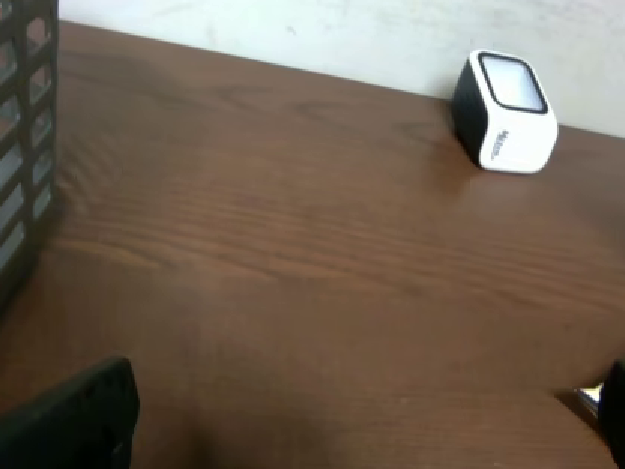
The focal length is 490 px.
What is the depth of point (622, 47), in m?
0.610
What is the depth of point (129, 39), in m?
0.524
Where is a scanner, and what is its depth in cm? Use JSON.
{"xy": [505, 111], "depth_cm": 48.5}
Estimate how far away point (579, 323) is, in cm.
36.7
